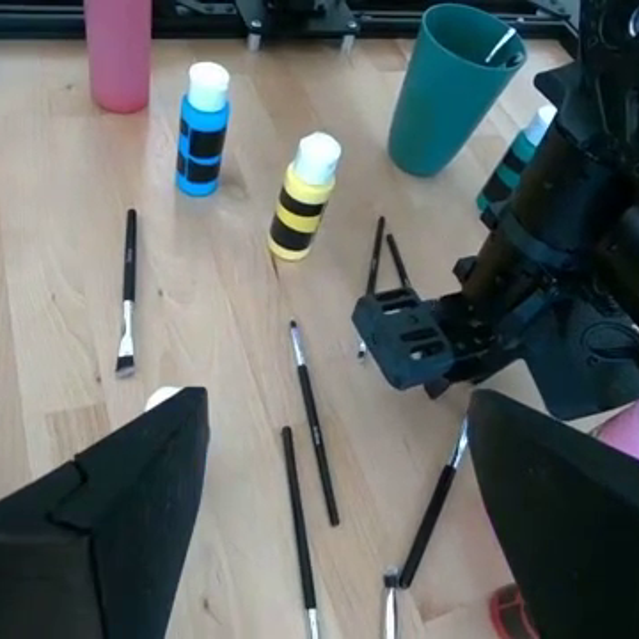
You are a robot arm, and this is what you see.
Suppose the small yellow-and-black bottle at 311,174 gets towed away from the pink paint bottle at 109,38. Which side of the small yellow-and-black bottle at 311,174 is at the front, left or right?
Right
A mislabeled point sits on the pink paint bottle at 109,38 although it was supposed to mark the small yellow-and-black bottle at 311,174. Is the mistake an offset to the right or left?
Left
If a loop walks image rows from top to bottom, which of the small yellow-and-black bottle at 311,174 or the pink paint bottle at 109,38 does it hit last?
The small yellow-and-black bottle
